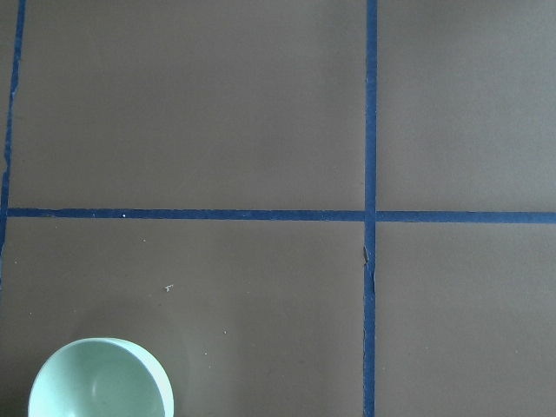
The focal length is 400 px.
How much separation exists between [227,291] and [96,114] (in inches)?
9.42

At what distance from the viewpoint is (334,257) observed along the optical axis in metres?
0.382

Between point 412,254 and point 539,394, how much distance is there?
0.159 m

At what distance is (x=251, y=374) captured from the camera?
1.273ft

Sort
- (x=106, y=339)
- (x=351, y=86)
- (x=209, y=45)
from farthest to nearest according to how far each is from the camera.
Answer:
(x=209, y=45)
(x=351, y=86)
(x=106, y=339)

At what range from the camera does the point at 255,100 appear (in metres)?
0.407

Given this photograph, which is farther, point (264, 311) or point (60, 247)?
point (60, 247)

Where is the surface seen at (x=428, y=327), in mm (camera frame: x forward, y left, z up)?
(363, -135, -109)

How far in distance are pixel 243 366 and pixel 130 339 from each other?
4.78 inches

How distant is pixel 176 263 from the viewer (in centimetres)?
40.9

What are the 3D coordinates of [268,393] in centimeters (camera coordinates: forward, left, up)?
(38.4, 1.1, -17.8)

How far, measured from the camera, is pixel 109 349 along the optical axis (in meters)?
0.377

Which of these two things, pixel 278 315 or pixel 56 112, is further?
pixel 56 112

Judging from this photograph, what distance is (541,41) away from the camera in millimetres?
363

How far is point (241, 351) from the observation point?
1.285ft

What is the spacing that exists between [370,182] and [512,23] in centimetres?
19.5

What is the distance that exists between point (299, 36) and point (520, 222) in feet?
0.895

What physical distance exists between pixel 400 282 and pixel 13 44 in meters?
0.501

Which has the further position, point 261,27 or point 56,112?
point 56,112

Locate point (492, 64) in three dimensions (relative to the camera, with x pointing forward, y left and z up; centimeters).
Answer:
(37.0, -19.6, 13.1)

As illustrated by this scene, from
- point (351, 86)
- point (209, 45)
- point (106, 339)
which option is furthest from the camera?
point (209, 45)

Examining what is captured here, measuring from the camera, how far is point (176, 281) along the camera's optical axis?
1.339 feet

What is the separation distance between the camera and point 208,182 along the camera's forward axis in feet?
1.343
